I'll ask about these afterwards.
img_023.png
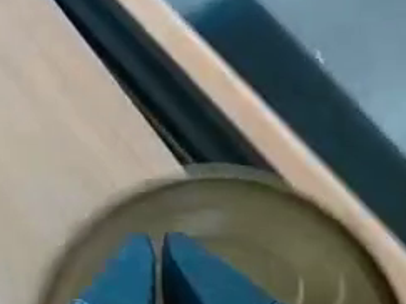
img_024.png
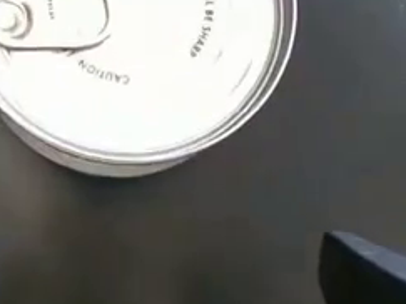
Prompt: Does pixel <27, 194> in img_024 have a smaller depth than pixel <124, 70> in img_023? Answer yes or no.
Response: Yes

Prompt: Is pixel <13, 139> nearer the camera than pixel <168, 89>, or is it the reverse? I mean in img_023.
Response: Pixel <13, 139>

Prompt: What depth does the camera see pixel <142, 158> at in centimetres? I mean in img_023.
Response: 19.9 cm

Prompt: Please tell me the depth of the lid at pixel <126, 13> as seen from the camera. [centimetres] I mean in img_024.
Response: 12.3 cm

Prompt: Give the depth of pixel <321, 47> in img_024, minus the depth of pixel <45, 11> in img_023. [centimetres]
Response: -3.5 cm

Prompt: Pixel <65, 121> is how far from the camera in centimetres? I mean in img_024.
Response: 11.8 cm

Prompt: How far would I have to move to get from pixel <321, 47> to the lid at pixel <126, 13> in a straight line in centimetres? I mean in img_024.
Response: 7.9 cm

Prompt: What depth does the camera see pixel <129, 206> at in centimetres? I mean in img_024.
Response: 15.5 cm

